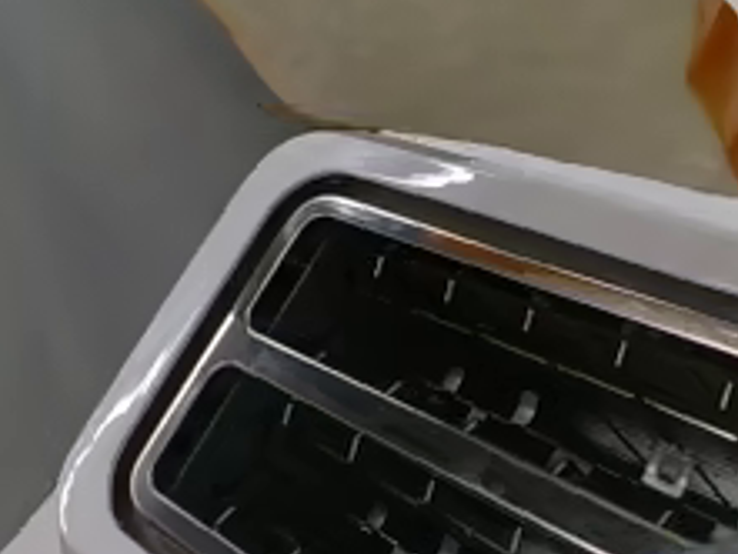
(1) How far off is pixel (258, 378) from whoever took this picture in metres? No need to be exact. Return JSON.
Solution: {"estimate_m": 0.26}
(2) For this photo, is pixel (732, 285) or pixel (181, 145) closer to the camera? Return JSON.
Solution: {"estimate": "pixel (732, 285)"}
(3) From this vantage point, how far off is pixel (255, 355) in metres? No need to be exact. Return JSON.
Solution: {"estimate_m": 0.27}
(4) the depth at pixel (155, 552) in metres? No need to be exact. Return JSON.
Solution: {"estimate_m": 0.25}
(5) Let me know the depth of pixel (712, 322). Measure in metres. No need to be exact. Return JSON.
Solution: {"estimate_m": 0.21}
